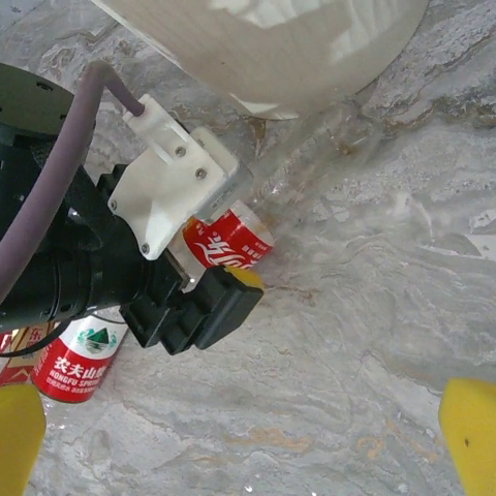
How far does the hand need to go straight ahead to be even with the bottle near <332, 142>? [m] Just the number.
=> 0.271
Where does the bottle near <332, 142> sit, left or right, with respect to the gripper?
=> right
